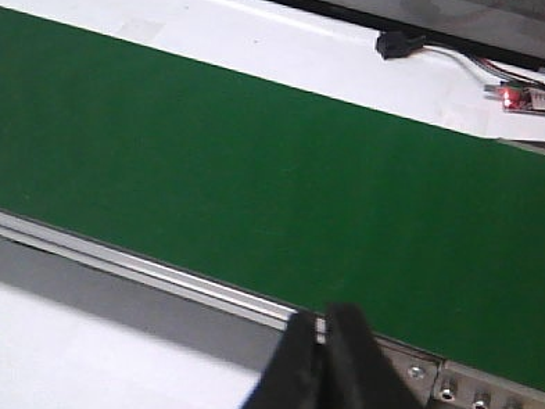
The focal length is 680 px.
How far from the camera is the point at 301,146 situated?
384 millimetres

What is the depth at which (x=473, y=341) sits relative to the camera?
0.999 feet

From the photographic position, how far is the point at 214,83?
0.42m

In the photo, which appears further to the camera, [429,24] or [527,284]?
[429,24]

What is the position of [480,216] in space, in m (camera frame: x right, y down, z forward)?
(0.109, 0.007, 0.352)

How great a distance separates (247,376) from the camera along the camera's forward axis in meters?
0.37

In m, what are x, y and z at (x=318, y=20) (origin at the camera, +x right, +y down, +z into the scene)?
(0.040, -0.160, 0.585)

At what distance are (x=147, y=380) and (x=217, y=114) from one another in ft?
0.50

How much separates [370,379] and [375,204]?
0.27 m

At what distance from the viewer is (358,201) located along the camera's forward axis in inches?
14.10

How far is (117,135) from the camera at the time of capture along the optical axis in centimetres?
38.7

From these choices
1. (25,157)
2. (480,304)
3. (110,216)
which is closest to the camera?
(480,304)

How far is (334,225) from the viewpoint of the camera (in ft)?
1.14

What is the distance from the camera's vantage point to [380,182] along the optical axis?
0.37 m

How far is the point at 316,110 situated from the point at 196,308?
5.31 inches

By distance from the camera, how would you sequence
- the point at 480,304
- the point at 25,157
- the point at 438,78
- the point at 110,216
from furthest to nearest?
1. the point at 438,78
2. the point at 25,157
3. the point at 110,216
4. the point at 480,304

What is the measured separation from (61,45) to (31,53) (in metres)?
0.02

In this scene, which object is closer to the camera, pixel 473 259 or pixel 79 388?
pixel 473 259

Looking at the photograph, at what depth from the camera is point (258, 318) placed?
326mm

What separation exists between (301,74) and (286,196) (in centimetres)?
20.4

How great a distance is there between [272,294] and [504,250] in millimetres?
119

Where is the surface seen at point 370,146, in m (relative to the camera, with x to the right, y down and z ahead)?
(0.056, -0.033, 0.385)

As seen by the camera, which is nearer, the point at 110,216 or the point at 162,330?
the point at 110,216
